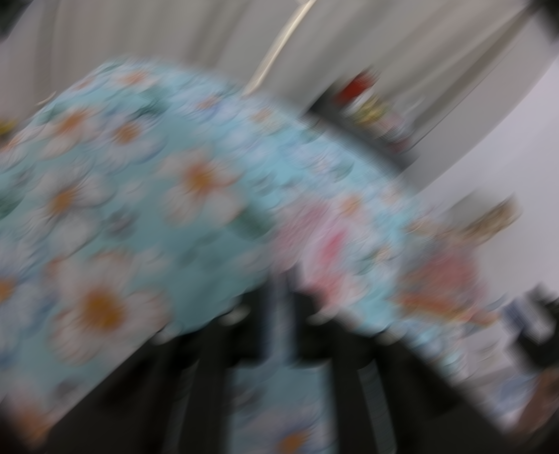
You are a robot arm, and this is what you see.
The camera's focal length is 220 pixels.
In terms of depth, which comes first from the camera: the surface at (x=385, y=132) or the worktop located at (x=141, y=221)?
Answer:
The worktop located at (x=141, y=221)
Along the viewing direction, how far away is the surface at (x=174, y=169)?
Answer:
0.136m
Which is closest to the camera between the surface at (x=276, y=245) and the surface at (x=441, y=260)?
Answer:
The surface at (x=276, y=245)
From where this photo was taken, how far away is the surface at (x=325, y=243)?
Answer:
0.175m
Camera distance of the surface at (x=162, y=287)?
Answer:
0.098m
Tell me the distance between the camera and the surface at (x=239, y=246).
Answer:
0.135m
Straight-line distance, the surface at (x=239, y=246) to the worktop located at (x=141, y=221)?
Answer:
0.061m
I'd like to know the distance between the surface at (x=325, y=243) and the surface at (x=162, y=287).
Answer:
0.124m
